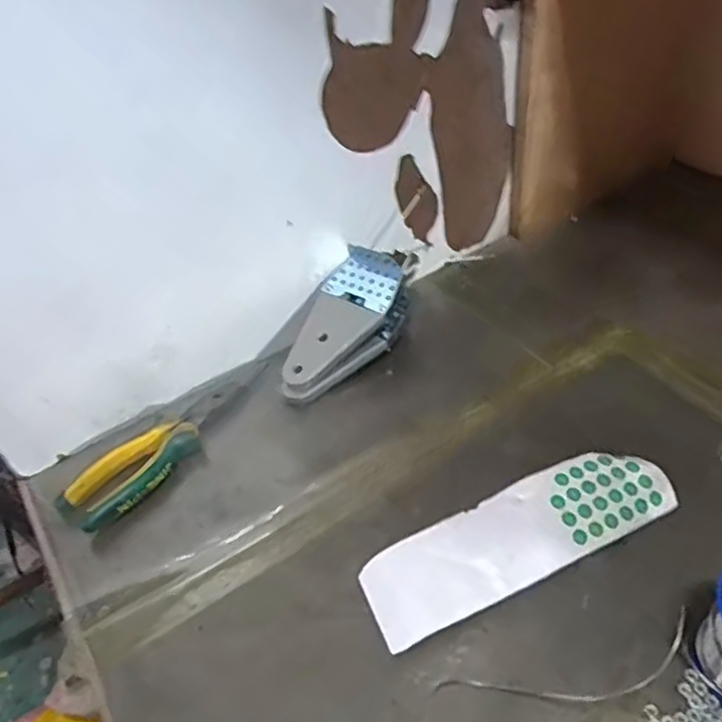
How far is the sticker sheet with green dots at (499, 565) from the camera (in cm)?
43.2
